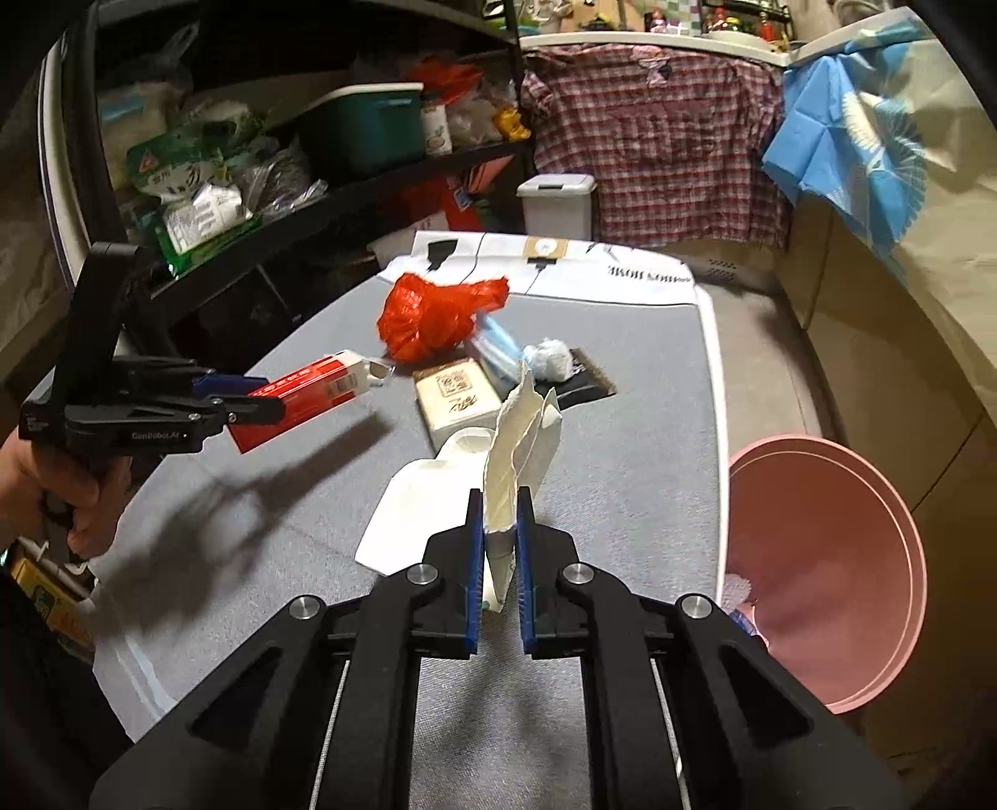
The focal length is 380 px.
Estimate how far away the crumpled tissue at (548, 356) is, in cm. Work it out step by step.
Physical size: about 3.5 cm
Edges: (542, 341), (559, 382)
Apparent size = sqrt((559 - 542)^2 + (382 - 341)^2) = 44 px
Distance = focal length * physical size / apparent size = 380 * 3.5 / 44 = 30.2 cm
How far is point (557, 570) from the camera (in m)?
0.081
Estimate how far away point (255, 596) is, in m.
0.186
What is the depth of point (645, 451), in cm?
24.0
